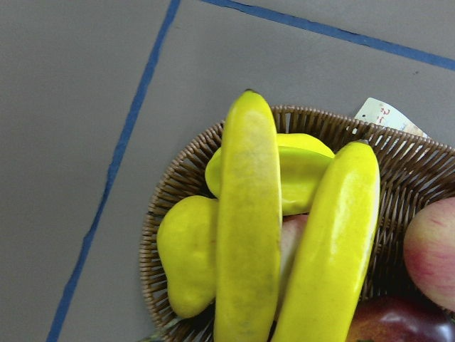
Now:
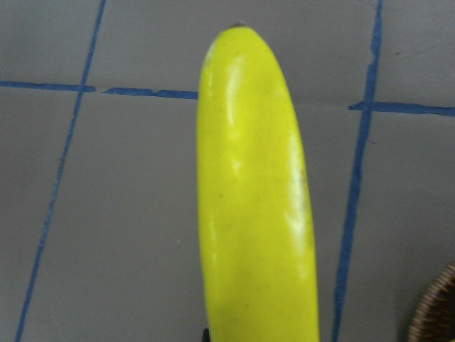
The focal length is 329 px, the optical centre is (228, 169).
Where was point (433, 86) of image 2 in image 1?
out of view
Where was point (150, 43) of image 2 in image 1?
out of view
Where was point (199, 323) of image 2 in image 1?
out of view
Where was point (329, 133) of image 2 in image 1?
[137, 10]
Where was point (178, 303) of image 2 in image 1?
out of view
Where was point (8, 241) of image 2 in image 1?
out of view
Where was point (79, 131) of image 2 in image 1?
out of view
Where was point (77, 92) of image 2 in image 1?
out of view
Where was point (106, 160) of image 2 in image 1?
out of view
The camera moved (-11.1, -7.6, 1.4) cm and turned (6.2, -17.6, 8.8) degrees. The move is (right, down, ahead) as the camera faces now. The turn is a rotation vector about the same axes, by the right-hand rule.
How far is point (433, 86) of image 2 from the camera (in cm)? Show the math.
In image 1: out of view, so can't triangulate
Depth ≈ 31.7 cm
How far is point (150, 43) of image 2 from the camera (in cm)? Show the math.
In image 1: out of view, so can't triangulate
Depth ≈ 45.8 cm
